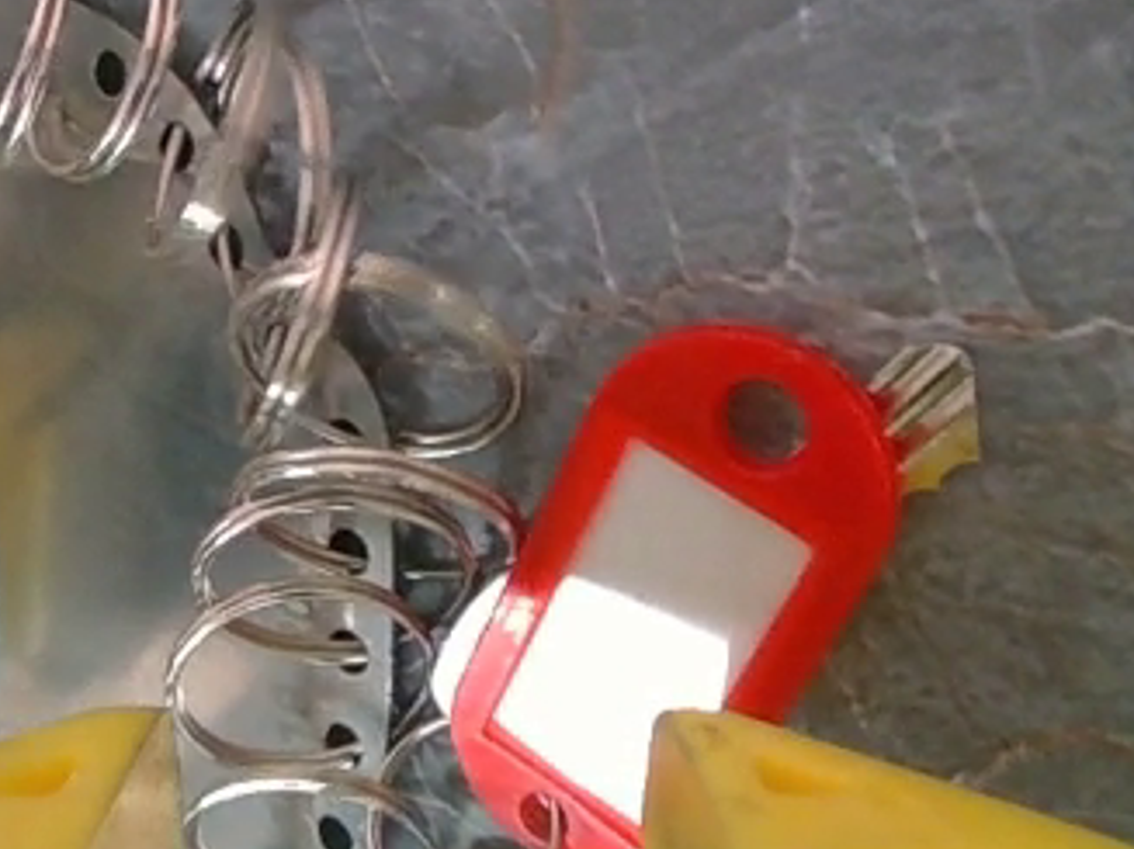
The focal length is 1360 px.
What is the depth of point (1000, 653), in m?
0.090
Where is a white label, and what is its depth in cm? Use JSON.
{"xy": [677, 583], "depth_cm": 9.7}
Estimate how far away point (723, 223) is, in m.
0.094
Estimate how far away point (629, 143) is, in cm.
9.7
